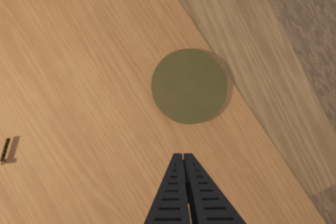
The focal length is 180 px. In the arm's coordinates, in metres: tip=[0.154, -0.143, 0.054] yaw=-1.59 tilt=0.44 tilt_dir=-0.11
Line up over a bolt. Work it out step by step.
Bolt: at (4, 153)
Spot straight below the gripper: (170, 142)
Gap right in the image ≈ -0.185 m
Gap up in the image ≈ -0.009 m
Image right, in the arm's axes = (cos(yaw), sin(yaw)) = (cos(-1.59), sin(-1.59)) = (-0.019, -1.000)
Image up, in the arm's axes = (-sin(yaw), cos(yaw)) = (1.000, -0.019)
Move = gap right * image right + gap up * image up = -0.185 * (-0.019, -1.000) + (-0.009) * (1.000, -0.019) = (-0.005, 0.185) m
Goal = tip + move = (0.154, -0.143) + (-0.005, 0.185) = (0.149, 0.042) m
Distance to move = sqrt((-0.005)^2 + 0.185^2) = 0.185 m
Lined up before the move (within 0.02 m)? 0.185 >= 0.02, so no
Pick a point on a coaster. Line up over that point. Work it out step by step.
Coaster: at (189, 86)
Spot straight below the gripper: (170, 142)
Gap right in the image ≈ 0.023 m
Gap up in the image ≈ 0.067 m
Image right, in the arm's axes = (cos(yaw), sin(yaw)) = (cos(-1.59), sin(-1.59)) = (-0.019, -1.000)
Image up, in the arm's axes = (-sin(yaw), cos(yaw)) = (1.000, -0.019)
Move = gap right * image right + gap up * image up = 0.023 * (-0.019, -1.000) + 0.067 * (1.000, -0.019) = (0.067, -0.024) m
Goal = tip + move = (0.154, -0.143) + (0.067, -0.024) = (0.221, -0.167) m
Distance to move = sqrt(0.067^2 + (-0.024)^2) = 0.071 m
Lined up before the move (within 0.02 m)? 0.071 >= 0.02, so no
